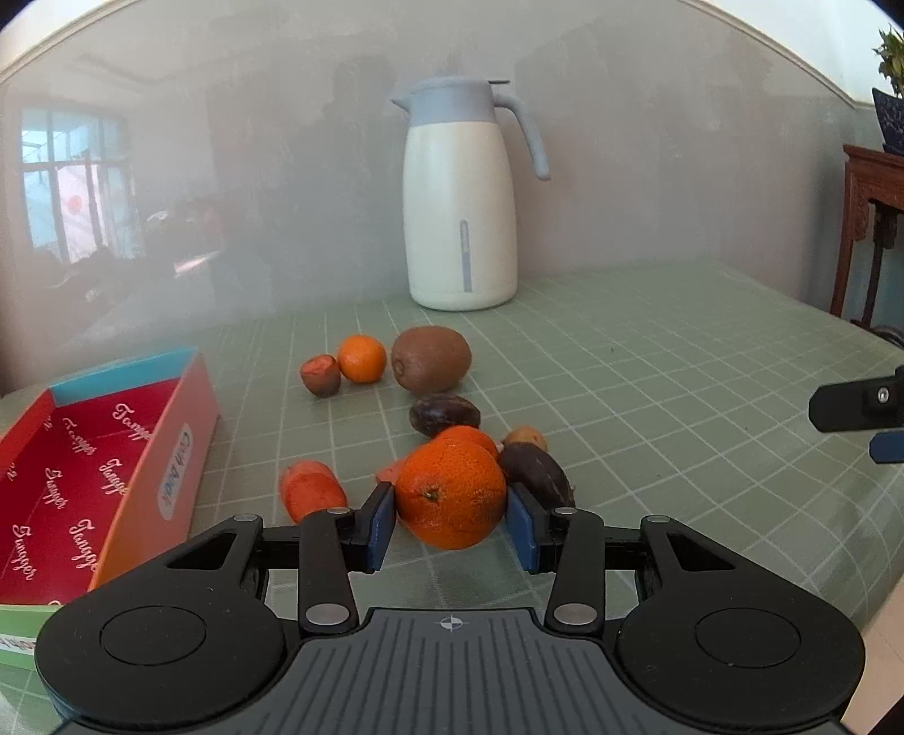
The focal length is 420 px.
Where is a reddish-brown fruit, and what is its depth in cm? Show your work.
Pixel: (320, 374)
Opposite edges: (314, 356), (329, 396)
Apparent size = sqrt((329 - 314)^2 + (396 - 356)^2) = 43 px
True size: about 3.3 cm
Distance from the camera = focal length * true size / apparent size = 420 * 3.3 / 43 = 32.2 cm
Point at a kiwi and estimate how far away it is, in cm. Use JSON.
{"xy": [430, 358], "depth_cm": 29.1}
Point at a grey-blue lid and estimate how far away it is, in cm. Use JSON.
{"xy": [453, 103], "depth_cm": 36.9}
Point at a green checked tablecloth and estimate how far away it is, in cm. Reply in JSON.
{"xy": [650, 396], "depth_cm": 28.9}
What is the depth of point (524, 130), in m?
0.409
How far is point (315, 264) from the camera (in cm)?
51.5
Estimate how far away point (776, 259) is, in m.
0.720
